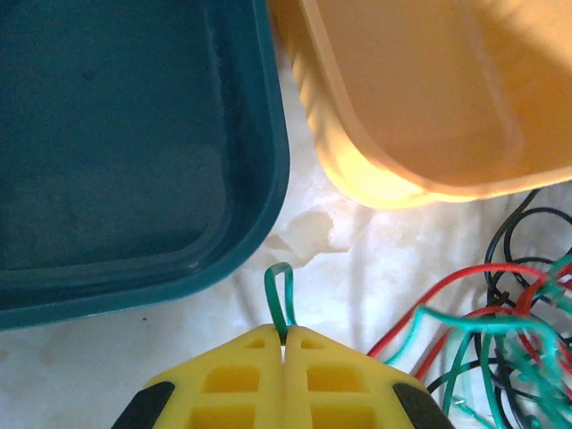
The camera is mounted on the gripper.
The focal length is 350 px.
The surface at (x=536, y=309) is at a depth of 20 cm.
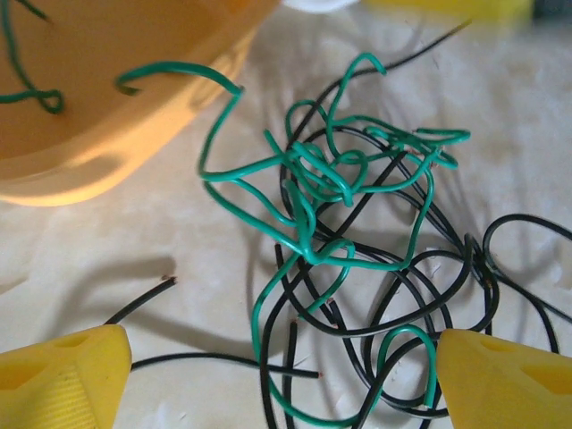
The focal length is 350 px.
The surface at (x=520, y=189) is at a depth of 21 cm.
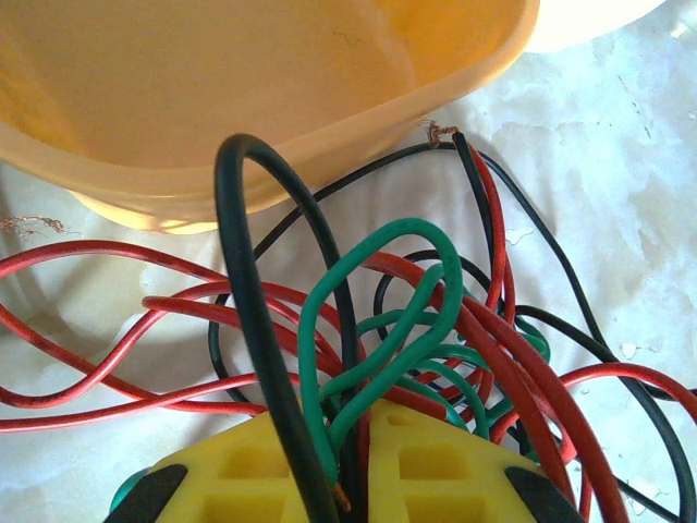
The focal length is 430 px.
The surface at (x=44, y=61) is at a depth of 14 cm.
